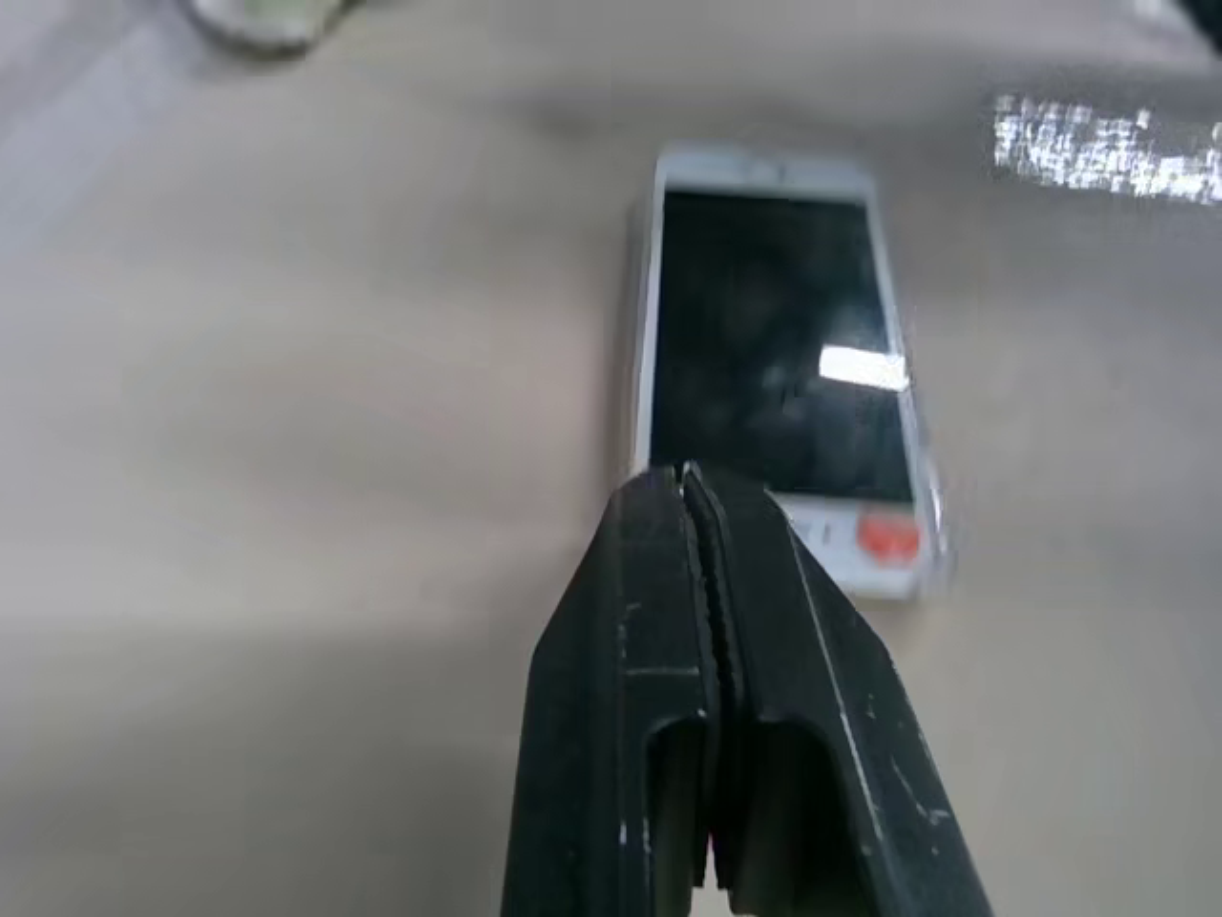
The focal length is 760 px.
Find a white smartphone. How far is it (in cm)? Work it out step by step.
Position in the image: (770, 362)
Edges: (628, 367), (910, 376)
Span in the image = √((910 - 628)² + (376 - 367)²) = 282 px
Physical span ≈ 6.1 cm
Distance = focal length · physical span / span in the image = 760 · 6.1 / 282 = 16.4 cm
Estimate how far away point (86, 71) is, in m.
0.20
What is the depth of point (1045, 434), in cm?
16.2
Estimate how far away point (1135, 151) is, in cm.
23.1
